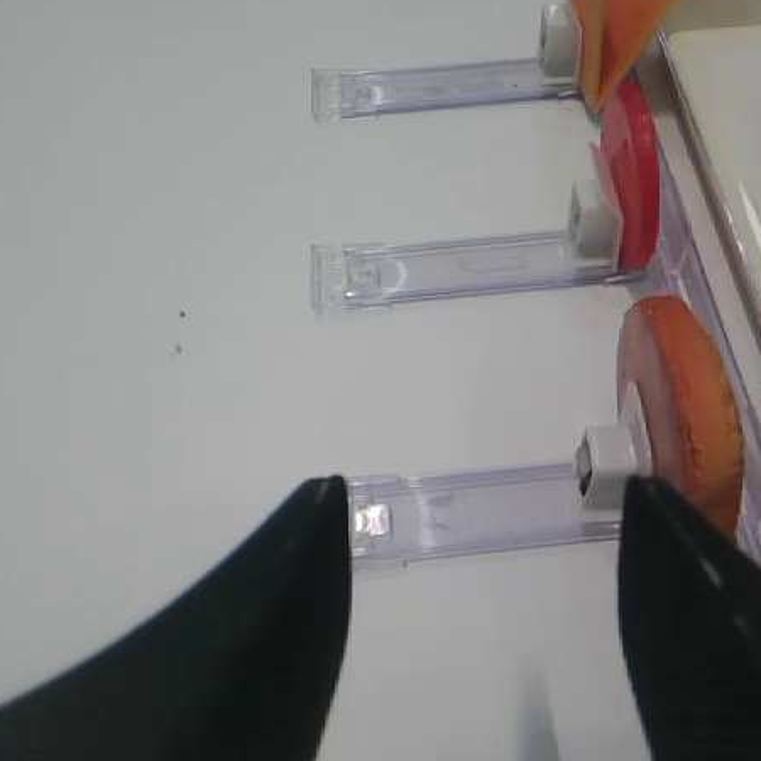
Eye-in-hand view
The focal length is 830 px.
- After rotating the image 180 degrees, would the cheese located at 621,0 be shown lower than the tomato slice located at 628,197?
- Yes.
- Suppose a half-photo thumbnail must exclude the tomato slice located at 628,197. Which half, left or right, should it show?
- Left.
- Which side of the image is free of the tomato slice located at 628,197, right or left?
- Left.
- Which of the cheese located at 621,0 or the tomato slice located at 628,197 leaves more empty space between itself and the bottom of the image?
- The cheese.
